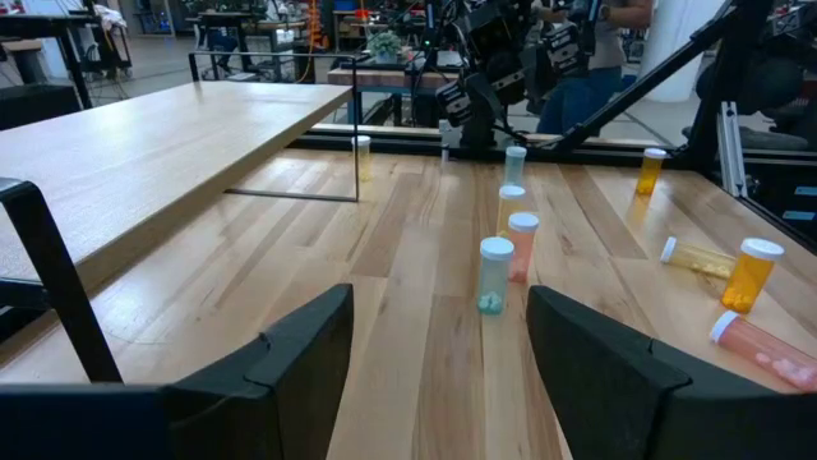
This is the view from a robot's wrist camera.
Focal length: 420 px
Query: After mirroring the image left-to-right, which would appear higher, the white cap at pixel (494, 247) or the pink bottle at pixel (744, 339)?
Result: the white cap
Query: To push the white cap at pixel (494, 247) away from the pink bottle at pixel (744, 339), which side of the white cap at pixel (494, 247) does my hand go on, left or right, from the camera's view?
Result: right
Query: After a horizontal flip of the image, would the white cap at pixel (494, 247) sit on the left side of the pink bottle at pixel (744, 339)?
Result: no
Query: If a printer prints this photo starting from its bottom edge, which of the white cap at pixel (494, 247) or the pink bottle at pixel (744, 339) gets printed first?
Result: the pink bottle
